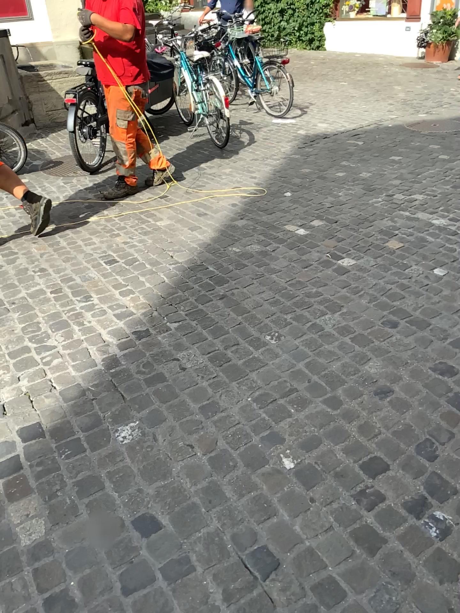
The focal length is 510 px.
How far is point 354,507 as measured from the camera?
1.65 m

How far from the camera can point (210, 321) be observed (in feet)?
8.50

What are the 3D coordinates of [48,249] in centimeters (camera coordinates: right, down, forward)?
(-125, -35, 350)

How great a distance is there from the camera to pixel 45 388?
7.18 feet

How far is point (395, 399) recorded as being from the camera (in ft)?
6.77

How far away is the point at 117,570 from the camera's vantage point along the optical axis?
1493mm

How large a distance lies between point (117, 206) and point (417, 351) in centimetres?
272

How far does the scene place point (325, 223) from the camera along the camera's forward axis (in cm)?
360

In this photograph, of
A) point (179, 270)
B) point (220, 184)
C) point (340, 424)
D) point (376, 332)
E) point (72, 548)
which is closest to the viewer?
point (72, 548)

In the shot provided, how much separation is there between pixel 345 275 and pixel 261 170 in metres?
2.12

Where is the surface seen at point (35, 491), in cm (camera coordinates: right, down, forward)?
(-66, 65, 174)

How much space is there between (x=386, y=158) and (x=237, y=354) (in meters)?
3.35

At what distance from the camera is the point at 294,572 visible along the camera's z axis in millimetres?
1473

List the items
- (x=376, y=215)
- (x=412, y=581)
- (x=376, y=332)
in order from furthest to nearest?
(x=376, y=215)
(x=376, y=332)
(x=412, y=581)

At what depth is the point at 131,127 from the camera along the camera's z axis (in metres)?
4.14

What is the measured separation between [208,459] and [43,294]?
5.20 ft

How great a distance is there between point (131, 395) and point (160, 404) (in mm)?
141

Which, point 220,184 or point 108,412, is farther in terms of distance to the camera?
point 220,184

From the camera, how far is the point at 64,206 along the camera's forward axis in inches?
145

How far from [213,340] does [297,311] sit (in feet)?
1.60

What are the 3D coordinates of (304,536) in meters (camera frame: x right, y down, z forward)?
(0.23, 0.73, 1.57)

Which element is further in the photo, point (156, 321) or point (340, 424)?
point (156, 321)
